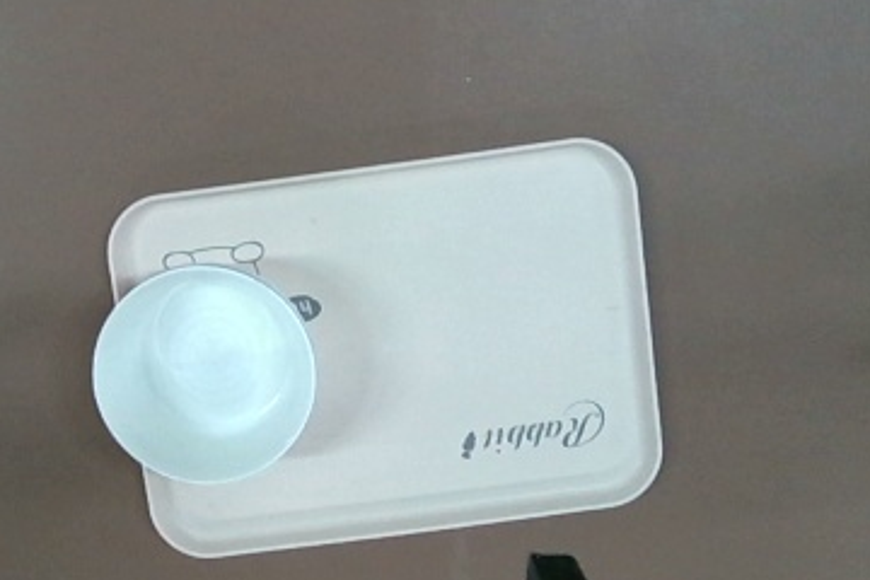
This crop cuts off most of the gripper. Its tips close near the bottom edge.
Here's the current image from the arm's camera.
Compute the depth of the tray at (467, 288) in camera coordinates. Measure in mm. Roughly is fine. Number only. 545
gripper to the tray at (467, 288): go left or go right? right
